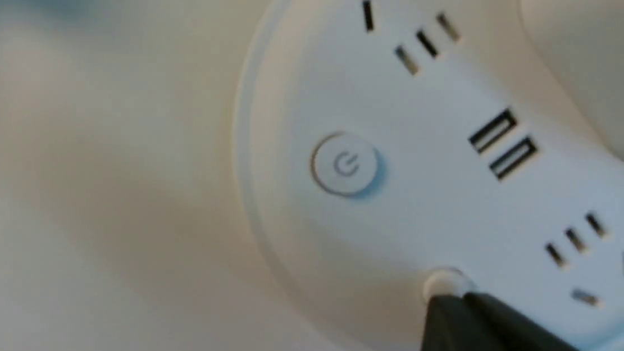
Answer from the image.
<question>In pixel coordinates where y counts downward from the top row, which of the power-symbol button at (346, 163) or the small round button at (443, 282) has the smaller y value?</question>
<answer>the power-symbol button</answer>
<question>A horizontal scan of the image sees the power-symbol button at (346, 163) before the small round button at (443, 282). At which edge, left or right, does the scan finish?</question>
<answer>right</answer>
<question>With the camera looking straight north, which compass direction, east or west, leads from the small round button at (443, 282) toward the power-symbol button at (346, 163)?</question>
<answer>west</answer>
